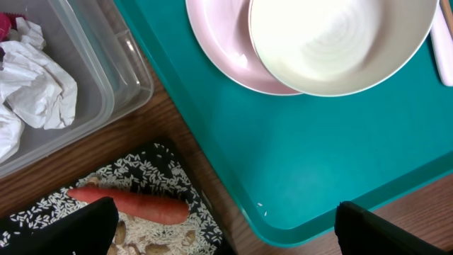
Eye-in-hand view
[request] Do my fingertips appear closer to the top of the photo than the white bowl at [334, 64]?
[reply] No.
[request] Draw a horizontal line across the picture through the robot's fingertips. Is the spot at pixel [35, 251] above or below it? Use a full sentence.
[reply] In the picture, the spot at pixel [35, 251] is below the robot's fingertips.
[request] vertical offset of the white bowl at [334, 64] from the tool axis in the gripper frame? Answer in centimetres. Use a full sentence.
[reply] In the gripper frame, the vertical correction needed to align with the white bowl at [334, 64] is 3.3 centimeters up.
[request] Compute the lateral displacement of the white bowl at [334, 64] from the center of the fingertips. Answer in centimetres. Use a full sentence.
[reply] The left/right displacement of the white bowl relative to the tool tip is 9.7 centimeters right.
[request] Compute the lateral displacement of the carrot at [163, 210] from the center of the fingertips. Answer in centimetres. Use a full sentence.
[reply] The left/right displacement of the carrot relative to the tool tip is 6.8 centimeters left.
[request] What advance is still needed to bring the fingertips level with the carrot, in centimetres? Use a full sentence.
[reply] In the pointing direction, the distance still to close between the jaws and the carrot is 11.2 centimeters.
